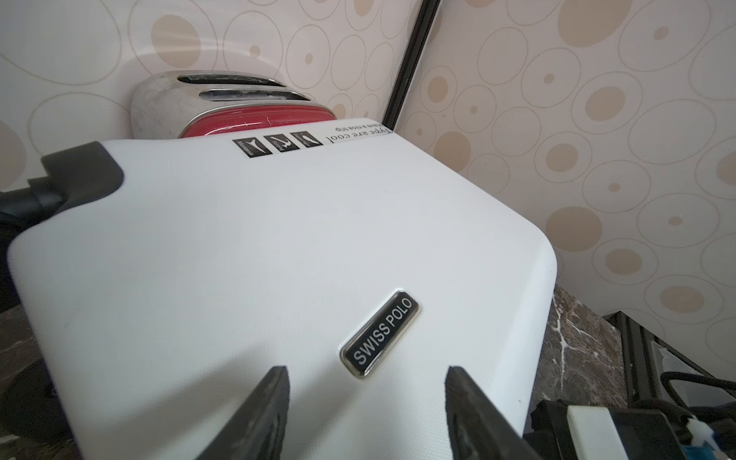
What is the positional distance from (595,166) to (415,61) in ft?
1.58

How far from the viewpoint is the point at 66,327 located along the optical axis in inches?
3.99

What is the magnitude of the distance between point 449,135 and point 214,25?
1.857 feet

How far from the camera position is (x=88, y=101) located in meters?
0.32

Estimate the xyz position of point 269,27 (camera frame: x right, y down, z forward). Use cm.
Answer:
(-15.8, -30.4, 42.5)

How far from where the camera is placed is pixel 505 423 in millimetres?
68

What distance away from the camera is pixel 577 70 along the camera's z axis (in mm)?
532

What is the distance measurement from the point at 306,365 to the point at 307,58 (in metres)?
0.54

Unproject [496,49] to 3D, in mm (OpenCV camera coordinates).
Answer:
(292, -383, 602)

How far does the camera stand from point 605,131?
1.755ft

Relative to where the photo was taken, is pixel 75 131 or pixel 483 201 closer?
pixel 483 201

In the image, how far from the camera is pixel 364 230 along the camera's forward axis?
0.18 meters

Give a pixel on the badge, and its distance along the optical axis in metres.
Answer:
(380, 334), 0.133 metres

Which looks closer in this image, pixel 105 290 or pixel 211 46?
pixel 105 290

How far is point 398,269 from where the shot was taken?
0.547 feet

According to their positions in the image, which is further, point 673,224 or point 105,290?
point 673,224

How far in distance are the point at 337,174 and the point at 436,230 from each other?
0.303 feet

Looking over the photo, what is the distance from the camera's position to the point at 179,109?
0.29 metres
